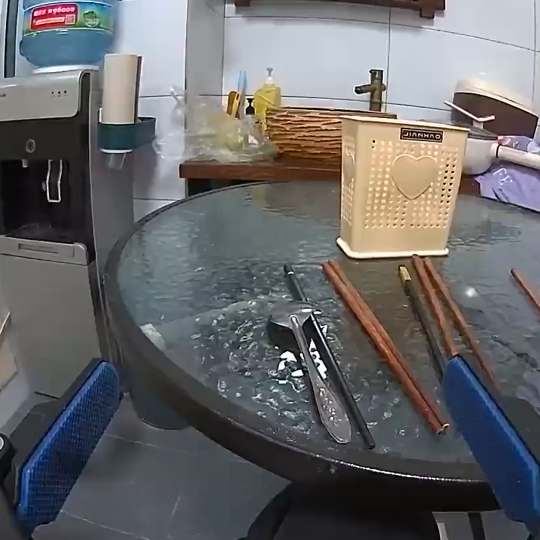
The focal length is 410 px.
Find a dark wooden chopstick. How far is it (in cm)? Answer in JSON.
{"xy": [332, 269], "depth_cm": 41.0}
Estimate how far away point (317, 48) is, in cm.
132.4
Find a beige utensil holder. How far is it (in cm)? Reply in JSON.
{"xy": [402, 170], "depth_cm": 42.4}
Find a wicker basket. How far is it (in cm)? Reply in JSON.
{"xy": [303, 134], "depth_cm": 103.5}
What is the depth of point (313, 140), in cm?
102.9
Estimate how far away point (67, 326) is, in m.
0.973
